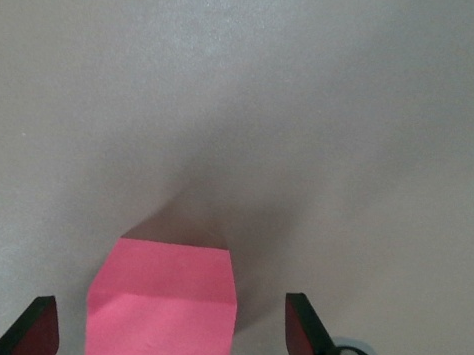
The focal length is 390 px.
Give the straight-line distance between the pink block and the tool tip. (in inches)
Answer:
Looks like 0.4 inches.
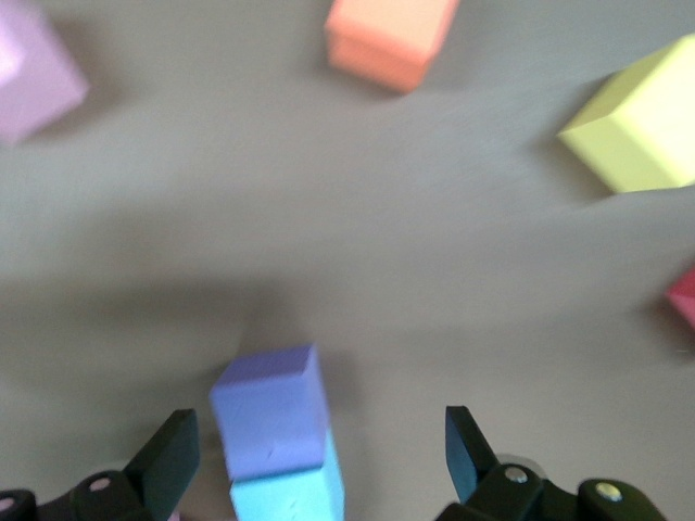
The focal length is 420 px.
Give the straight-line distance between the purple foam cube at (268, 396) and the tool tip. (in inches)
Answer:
Looks like 4.0 inches.
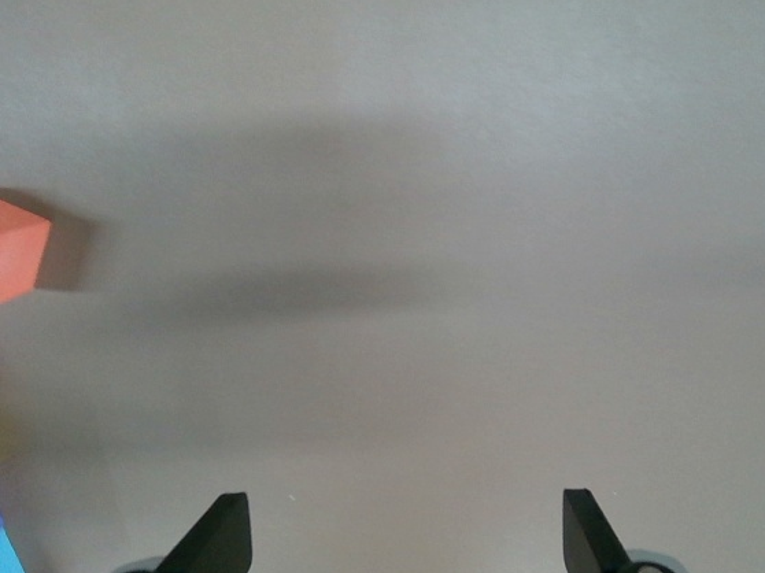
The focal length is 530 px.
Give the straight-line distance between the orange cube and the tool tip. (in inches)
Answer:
Looks like 14.9 inches.
